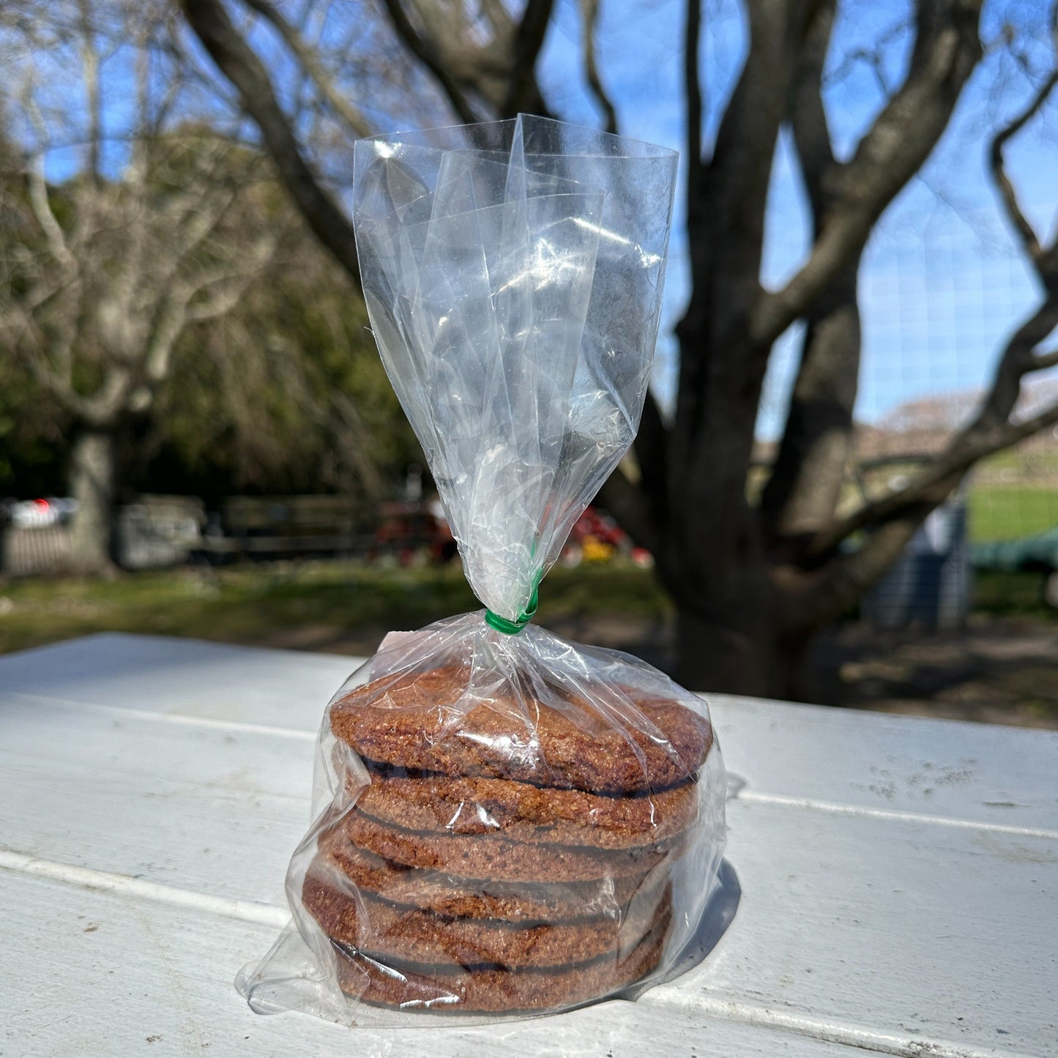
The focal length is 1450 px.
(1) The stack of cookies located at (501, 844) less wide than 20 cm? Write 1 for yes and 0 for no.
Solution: 1
